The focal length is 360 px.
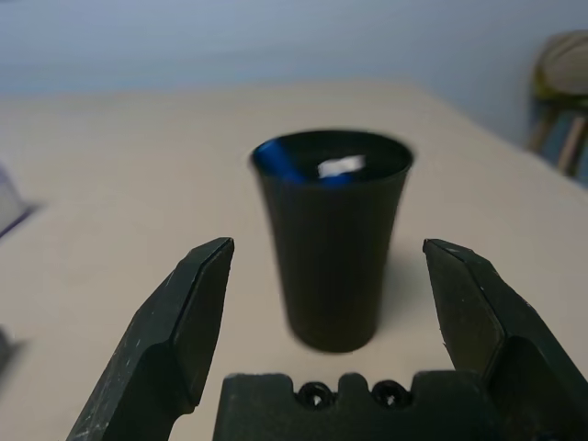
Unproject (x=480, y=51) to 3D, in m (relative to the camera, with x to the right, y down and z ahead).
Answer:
(0.664, -0.599, 1.272)

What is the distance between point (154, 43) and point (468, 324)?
142.6cm

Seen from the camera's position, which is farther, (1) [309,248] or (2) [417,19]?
(2) [417,19]

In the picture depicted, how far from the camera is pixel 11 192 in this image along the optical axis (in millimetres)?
368

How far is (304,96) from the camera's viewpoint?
0.810 meters

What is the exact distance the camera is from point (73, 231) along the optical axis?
1.118 ft

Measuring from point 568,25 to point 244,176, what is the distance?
142.0 centimetres

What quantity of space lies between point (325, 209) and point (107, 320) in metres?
0.179

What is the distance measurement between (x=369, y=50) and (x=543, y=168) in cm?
100.9

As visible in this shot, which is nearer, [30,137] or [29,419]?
[29,419]

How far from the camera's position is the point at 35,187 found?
440 mm

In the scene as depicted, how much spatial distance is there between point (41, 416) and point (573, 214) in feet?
1.389

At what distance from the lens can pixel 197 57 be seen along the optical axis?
127.2cm

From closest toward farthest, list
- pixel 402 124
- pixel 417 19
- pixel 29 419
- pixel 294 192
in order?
pixel 294 192 → pixel 29 419 → pixel 402 124 → pixel 417 19

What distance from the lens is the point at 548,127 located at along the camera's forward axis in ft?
4.280

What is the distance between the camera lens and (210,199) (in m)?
0.385

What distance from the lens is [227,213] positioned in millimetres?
356

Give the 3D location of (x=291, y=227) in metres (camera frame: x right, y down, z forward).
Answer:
(-0.001, 0.004, 0.161)

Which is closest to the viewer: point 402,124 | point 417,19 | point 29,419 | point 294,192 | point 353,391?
point 353,391

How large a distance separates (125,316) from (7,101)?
108.6 cm

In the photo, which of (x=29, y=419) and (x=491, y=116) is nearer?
(x=29, y=419)

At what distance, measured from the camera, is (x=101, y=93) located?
1.007 meters

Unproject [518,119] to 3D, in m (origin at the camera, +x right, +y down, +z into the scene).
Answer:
(0.882, -0.391, 1.400)
